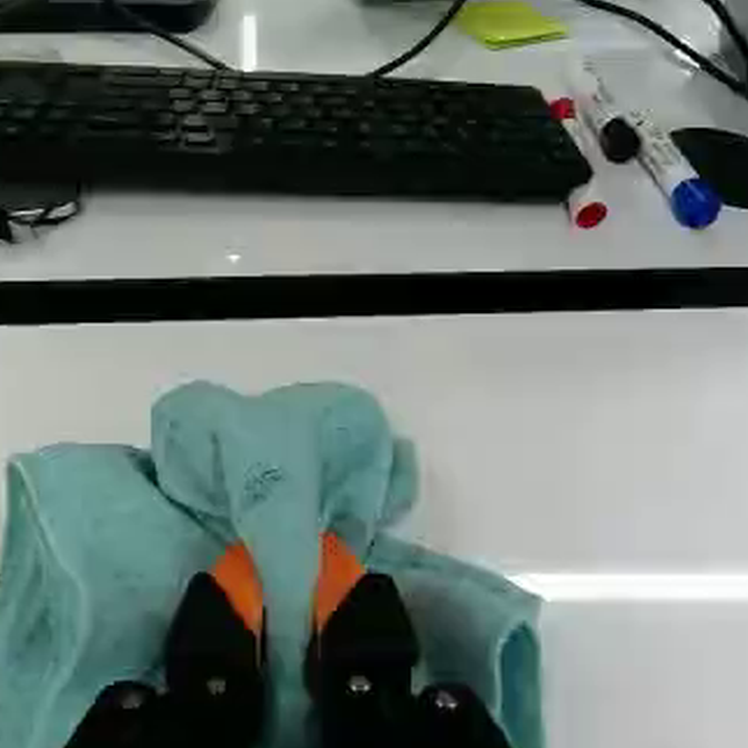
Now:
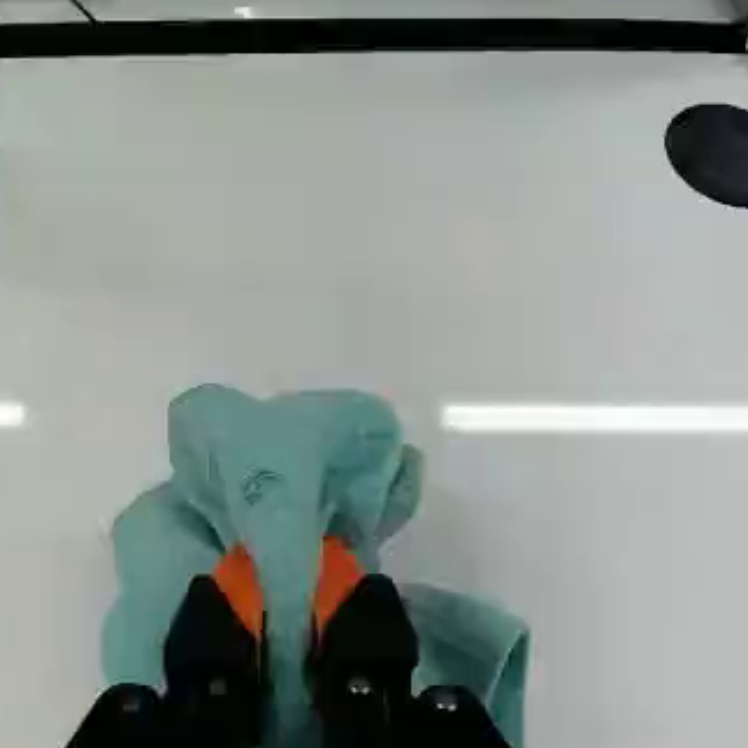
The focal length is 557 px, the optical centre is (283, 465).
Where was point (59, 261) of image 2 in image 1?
out of view
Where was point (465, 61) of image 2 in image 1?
[504, 327]
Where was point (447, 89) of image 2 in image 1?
[485, 367]
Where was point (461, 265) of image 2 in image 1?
[558, 684]
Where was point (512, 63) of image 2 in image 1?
[569, 329]
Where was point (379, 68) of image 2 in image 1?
[385, 339]
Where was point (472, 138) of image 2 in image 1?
[535, 442]
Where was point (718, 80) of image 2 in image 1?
out of view
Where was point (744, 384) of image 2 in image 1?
out of view
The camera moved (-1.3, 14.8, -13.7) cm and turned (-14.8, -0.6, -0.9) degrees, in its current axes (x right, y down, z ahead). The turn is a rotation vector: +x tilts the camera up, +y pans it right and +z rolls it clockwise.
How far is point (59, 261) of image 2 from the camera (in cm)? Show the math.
Same point in image 1: out of view, so can't triangulate
Depth ≈ 33.8 cm
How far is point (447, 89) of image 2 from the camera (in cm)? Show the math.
Same point in image 1: (485, 367)
Lens distortion: small
With the camera's turn undone = (485, 367) rotated by (14.8, 0.6, 0.9) degrees = (512, 211)
Shift in y = 211 − 89 = 122 px
Pixels from centre = 211 − 465 = -254 px
Depth = (focal length × move down − pixels from centre × move ahead) / shift = (557 × 14.8 − (-254) × (-13.7)) / 122 = (8243.6 − 3479.8) / 122 = 4763.8 / 122 = 39.0 cm
